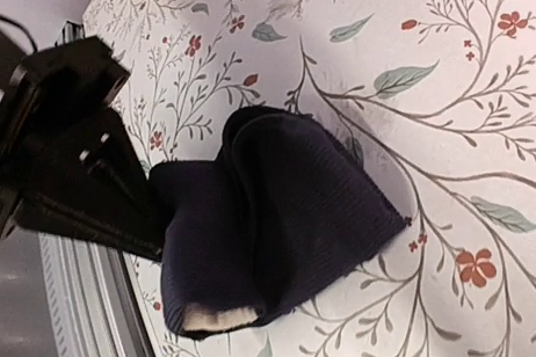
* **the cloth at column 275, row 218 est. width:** 98 millimetres
